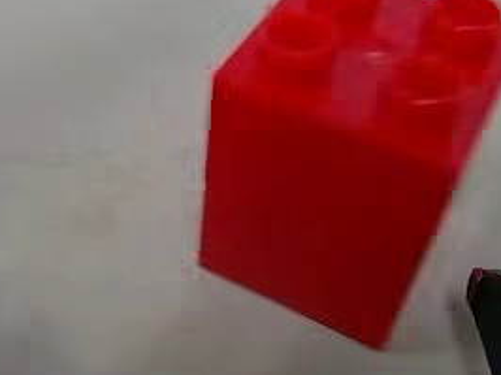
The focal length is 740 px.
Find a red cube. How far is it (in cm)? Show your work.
Pixel: (358, 164)
Edges: (216, 73), (457, 184)
Apparent size = sqrt((457 - 216)**2 + (184 - 73)**2) = 265 px
True size ~ 3.0 cm
Distance from the camera = focal length * true size / apparent size = 740 * 3.0 / 265 = 8.4 cm
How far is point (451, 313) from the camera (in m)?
0.107
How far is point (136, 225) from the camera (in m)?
0.119
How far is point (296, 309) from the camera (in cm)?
10.8
